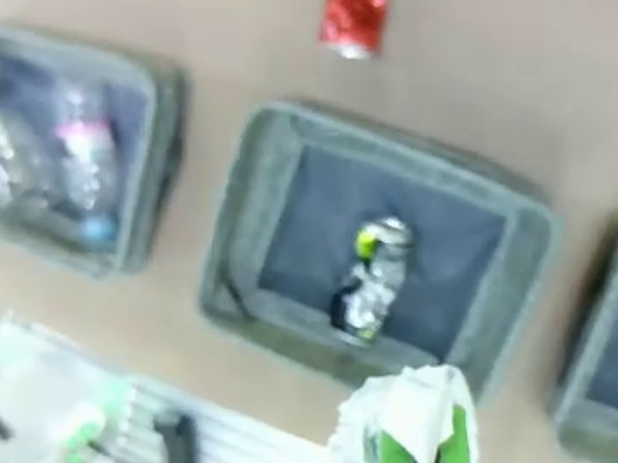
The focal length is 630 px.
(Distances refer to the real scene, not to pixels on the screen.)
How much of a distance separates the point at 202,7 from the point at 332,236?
266mm

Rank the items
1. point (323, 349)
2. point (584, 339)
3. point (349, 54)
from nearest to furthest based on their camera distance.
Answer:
point (584, 339) < point (349, 54) < point (323, 349)

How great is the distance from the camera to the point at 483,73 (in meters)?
0.564

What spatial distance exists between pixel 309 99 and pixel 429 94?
0.374ft

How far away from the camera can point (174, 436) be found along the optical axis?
849 mm

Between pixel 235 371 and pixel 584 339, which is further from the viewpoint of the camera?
pixel 235 371

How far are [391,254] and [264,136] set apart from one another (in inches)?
6.42

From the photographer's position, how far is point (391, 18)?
574mm

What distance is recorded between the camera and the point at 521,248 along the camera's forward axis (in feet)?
1.878

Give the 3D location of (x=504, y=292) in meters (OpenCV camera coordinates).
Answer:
(0.183, 0.056, 0.580)

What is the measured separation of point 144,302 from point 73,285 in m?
0.096

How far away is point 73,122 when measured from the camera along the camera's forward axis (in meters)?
0.614

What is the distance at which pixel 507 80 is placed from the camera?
22.01 inches

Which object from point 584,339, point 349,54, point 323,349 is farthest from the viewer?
point 323,349

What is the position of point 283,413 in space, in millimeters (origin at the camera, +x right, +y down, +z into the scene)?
(-30, 198, 678)

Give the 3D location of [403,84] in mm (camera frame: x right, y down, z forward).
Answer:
(86, -139, 583)

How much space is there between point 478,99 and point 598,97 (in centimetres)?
11.3

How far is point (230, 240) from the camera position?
618mm

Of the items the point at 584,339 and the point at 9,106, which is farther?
the point at 9,106

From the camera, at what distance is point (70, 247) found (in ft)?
2.187

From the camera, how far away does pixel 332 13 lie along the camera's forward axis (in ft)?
1.773

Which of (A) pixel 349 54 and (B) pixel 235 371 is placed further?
(B) pixel 235 371

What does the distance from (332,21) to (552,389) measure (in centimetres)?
41.6
